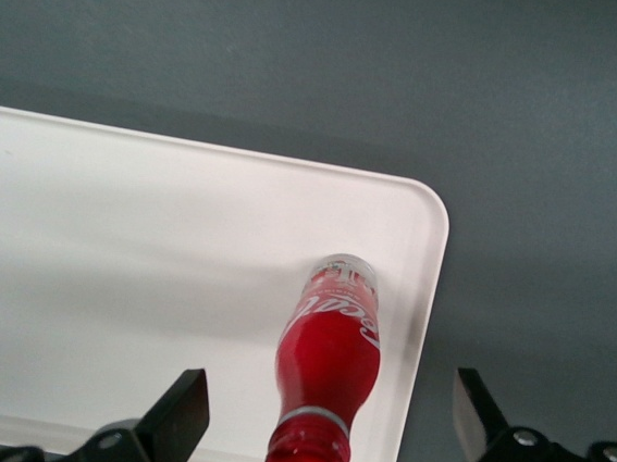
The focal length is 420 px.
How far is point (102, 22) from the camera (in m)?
0.276
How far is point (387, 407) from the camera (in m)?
0.332
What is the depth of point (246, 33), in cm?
27.7
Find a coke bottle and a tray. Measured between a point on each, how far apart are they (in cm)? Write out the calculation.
Coke bottle: pixel (329, 375), depth ≈ 16.8 cm
Tray: pixel (132, 299), depth ≈ 31.4 cm
Gap in the image plane ≈ 15.7 cm
Depth gap = 31.4 − 16.8 = 14.6 cm
Straight-line distance = √(gap in the image plane² + depth gap²) = √(15.7² + 14.6²) = 21.4 cm
